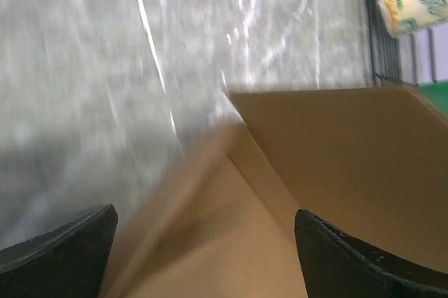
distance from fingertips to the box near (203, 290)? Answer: 72 millimetres.
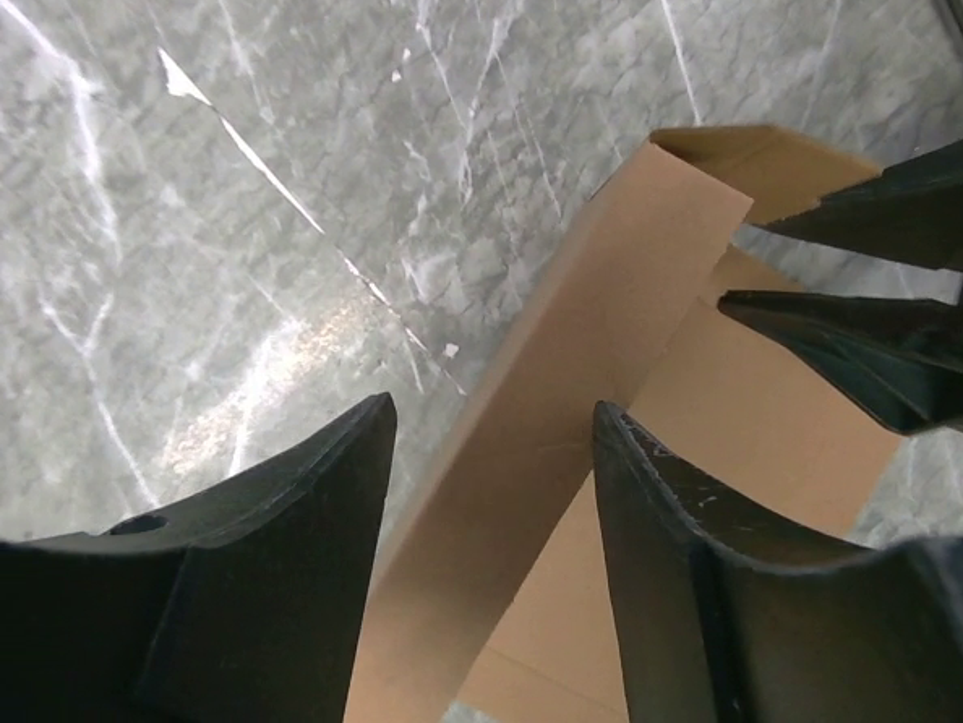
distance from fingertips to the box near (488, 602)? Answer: 49 millimetres.
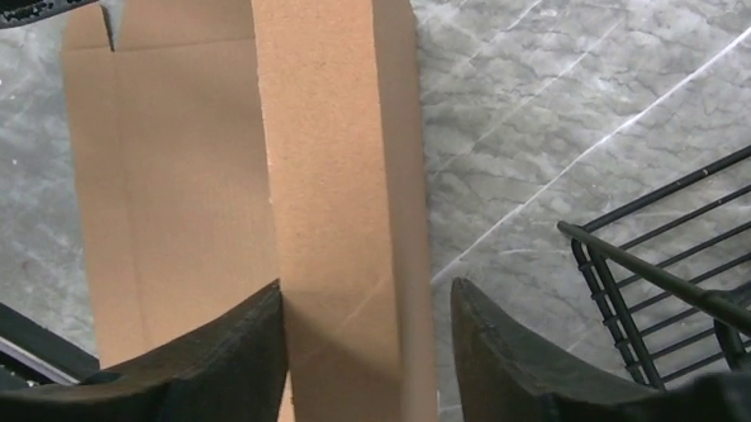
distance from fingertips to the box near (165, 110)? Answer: 183 millimetres.
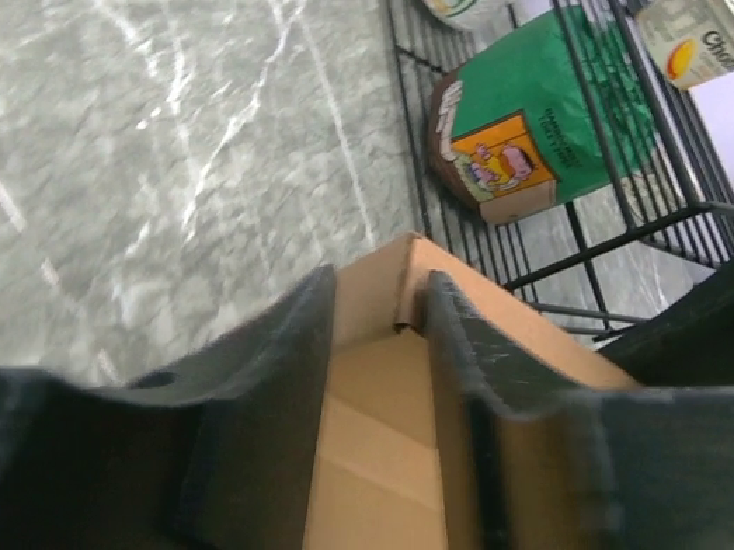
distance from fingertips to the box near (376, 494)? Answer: 106 millimetres.
